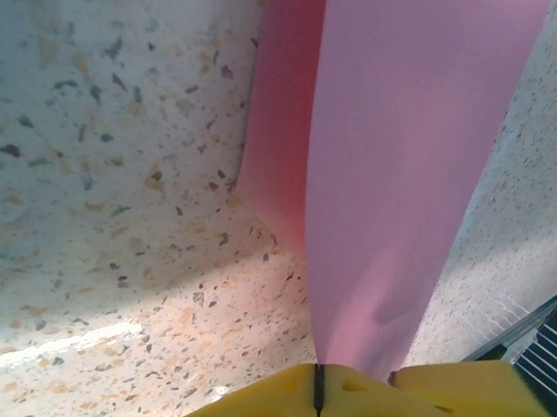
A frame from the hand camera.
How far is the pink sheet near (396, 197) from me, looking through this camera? About 117 mm.
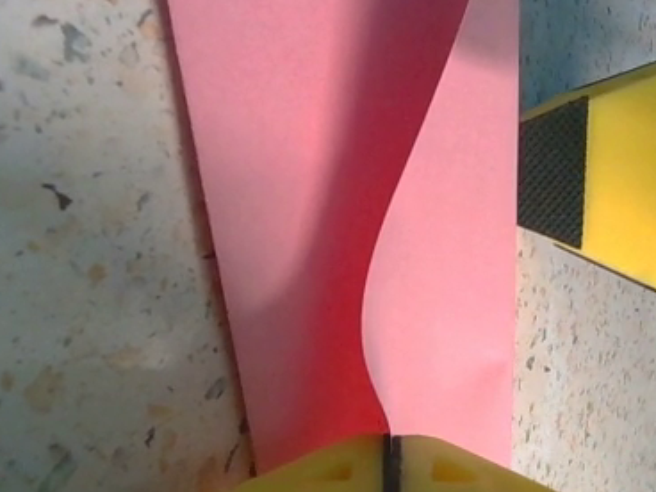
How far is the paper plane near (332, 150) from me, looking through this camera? About 93 mm.
